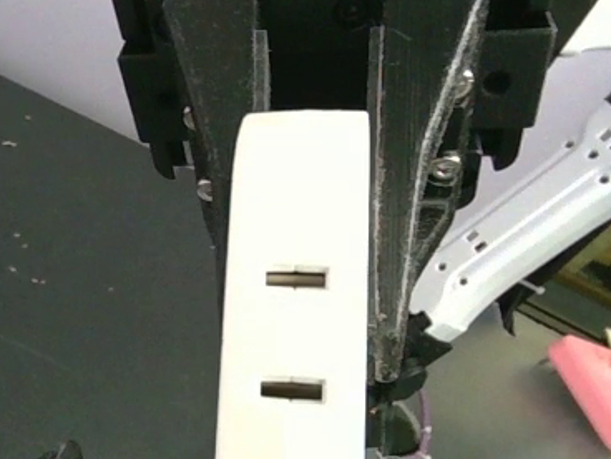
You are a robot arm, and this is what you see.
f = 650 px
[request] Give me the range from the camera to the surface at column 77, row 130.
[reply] About 69.5 centimetres.
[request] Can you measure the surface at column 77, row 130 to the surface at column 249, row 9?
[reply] roughly 61.1 centimetres
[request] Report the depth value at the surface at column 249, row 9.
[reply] Estimated at 13.6 centimetres.
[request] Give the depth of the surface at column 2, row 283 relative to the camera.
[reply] 50.1 centimetres from the camera.
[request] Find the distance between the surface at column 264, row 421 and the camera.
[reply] The surface at column 264, row 421 sits about 7.5 centimetres away.
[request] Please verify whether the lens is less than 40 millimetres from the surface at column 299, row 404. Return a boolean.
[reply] False
